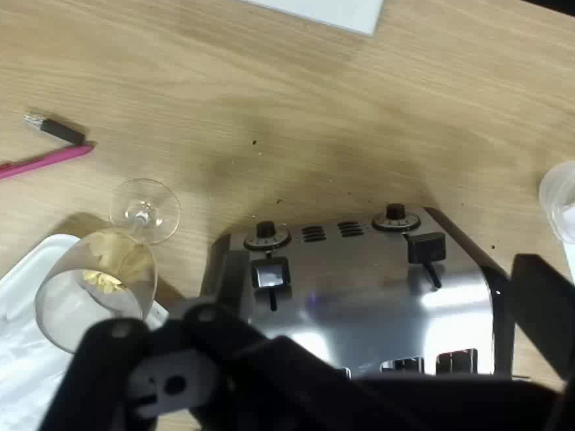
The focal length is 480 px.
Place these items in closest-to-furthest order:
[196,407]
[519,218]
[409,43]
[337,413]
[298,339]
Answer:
[337,413]
[196,407]
[298,339]
[409,43]
[519,218]

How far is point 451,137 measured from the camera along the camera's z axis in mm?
538

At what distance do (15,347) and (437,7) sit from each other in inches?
22.09

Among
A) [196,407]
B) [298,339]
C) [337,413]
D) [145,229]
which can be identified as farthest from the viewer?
[145,229]

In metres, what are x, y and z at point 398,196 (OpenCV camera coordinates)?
(0.129, -0.022, 0.559)

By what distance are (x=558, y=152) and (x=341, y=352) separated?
36.0cm

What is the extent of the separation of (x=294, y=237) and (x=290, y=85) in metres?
0.161

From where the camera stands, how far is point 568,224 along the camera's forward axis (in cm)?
55.8

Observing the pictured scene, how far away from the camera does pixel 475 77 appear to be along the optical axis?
51.4 cm

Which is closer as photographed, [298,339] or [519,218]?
[298,339]

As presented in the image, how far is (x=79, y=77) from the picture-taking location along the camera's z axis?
47.9 centimetres

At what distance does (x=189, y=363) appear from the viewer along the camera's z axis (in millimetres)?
113

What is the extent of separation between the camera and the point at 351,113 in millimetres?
518

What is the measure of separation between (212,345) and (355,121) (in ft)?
1.464

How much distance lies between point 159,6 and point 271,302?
302 mm

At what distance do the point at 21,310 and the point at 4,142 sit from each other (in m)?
0.179

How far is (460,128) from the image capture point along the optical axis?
21.04 inches

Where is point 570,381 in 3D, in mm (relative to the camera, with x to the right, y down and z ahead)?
(51, 30, 87)

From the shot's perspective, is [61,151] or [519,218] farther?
[519,218]

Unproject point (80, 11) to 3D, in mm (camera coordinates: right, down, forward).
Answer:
(-197, -195, 459)

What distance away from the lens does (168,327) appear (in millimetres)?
119

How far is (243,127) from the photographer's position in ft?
1.677
